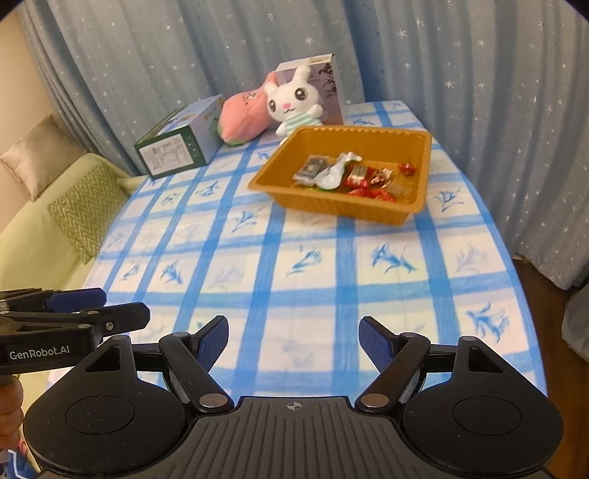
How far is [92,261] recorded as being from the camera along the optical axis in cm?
114.2

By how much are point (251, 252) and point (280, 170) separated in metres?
0.16

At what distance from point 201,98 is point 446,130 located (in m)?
0.86

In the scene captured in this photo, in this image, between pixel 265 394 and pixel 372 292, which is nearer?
pixel 265 394

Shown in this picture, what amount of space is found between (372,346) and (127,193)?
156.0 centimetres

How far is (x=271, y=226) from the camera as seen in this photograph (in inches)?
18.12

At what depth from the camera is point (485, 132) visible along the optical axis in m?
0.61

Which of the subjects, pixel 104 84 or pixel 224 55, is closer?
pixel 224 55

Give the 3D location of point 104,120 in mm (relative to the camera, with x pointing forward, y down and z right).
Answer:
(1113, -736, -1034)

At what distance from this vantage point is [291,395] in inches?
10.82

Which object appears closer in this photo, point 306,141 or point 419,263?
point 419,263

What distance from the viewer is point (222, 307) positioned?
0.38 meters

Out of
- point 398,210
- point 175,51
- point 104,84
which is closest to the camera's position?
point 398,210

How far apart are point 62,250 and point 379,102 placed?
60.93 inches

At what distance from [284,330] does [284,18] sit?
78.8 centimetres

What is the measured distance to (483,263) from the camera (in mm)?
308

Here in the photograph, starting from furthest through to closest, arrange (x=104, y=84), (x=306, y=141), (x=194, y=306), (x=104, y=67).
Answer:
(x=104, y=84) → (x=104, y=67) → (x=306, y=141) → (x=194, y=306)

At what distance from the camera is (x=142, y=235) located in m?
0.55

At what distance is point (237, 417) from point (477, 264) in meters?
0.37

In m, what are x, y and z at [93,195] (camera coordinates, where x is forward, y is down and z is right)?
(1.090, -0.298, -0.996)

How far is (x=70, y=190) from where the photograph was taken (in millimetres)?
1030

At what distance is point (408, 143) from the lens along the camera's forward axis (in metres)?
0.44

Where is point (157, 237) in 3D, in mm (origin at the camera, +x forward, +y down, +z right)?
(529, -38, -284)
